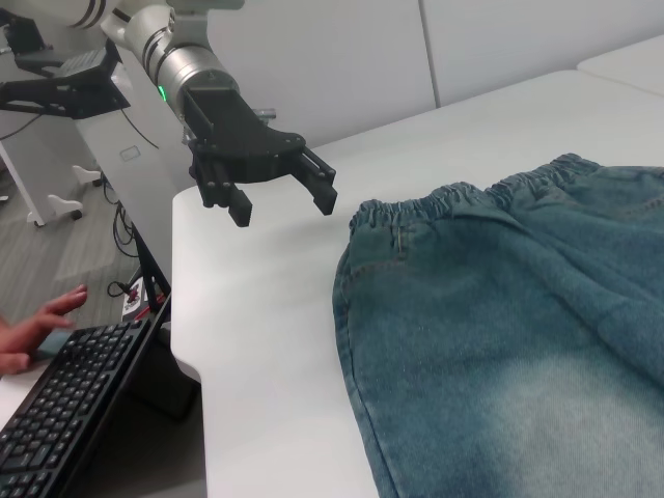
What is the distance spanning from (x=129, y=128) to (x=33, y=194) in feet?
6.485

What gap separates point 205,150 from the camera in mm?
470

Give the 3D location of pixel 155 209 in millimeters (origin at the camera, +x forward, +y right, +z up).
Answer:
(2011, -586, 132)

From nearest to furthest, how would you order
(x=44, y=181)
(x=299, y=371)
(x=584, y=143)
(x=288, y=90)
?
(x=299, y=371) → (x=584, y=143) → (x=288, y=90) → (x=44, y=181)

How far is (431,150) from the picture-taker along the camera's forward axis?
0.756 m

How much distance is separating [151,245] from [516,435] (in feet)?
6.062

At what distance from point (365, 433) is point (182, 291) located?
1.006ft

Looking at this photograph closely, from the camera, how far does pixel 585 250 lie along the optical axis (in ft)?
1.626

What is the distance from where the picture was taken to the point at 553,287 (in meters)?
0.461

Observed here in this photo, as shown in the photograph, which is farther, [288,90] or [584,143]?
[288,90]

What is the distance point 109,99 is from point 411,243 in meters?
1.524

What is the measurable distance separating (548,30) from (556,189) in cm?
37.6

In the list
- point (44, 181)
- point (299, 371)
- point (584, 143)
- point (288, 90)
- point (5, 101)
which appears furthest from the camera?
point (44, 181)

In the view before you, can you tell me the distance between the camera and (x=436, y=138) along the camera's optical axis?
78.5 cm

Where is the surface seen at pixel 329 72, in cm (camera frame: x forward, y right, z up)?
(83.6, -1.3, 23.7)

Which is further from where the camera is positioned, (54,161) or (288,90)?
(54,161)

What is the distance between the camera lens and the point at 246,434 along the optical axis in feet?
1.432

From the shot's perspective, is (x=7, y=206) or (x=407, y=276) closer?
(x=407, y=276)

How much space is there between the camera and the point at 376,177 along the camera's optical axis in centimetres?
72.8

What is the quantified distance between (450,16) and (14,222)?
3615 mm

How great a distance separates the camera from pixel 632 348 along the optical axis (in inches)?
15.48

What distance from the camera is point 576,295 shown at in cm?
44.1

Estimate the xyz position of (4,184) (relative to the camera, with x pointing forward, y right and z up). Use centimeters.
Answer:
(432.6, -227.8, 45.3)
